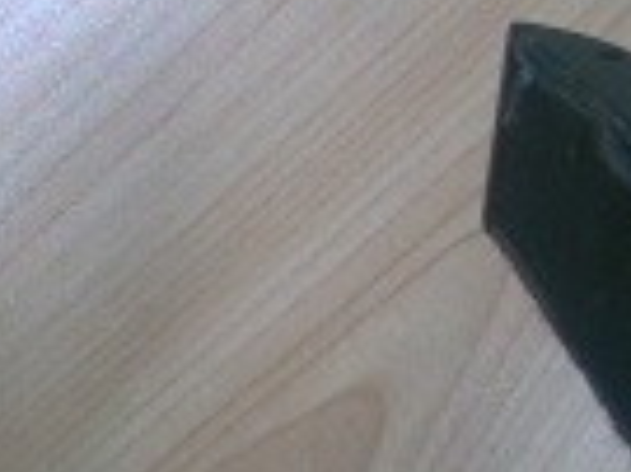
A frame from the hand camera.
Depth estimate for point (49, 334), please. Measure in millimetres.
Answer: 155
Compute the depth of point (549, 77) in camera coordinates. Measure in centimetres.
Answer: 10.6
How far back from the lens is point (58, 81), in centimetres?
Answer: 16.5
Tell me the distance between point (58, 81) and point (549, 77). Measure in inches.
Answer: 3.5
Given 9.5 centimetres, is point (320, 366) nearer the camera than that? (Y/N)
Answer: N.
